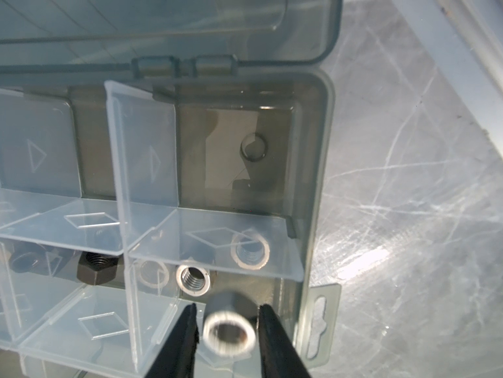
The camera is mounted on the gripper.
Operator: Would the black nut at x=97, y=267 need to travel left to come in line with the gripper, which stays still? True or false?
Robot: false
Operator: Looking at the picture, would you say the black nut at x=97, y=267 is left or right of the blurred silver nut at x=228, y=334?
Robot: left
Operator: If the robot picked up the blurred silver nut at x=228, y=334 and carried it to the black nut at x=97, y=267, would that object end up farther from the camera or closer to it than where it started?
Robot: farther
